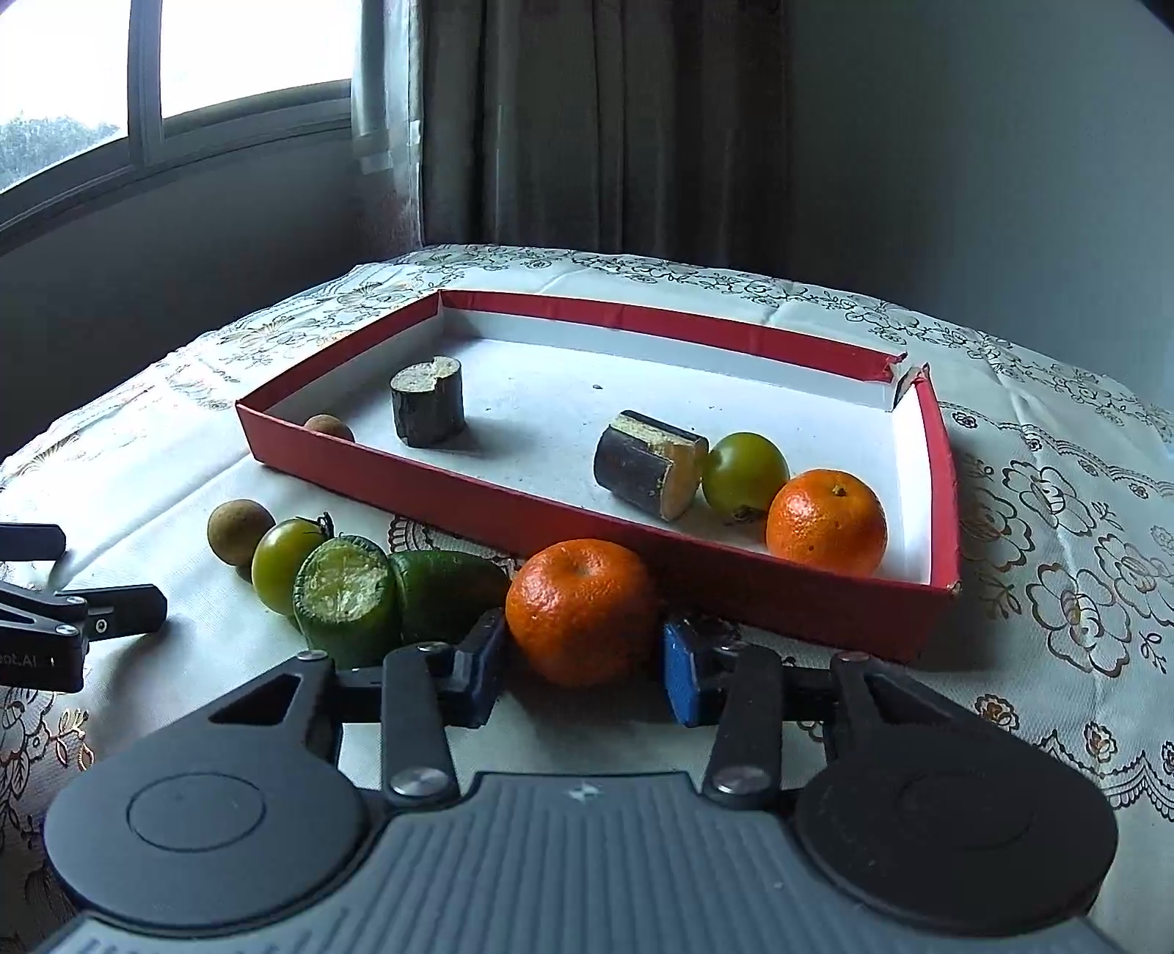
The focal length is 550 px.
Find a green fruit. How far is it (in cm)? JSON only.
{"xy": [743, 475], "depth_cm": 19.8}
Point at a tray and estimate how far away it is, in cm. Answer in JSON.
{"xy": [548, 369], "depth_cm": 32.3}
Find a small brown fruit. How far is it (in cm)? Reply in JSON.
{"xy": [238, 525], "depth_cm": 18.4}
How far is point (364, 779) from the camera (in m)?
0.126
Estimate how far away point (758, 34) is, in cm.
85.8
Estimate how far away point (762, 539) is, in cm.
20.1
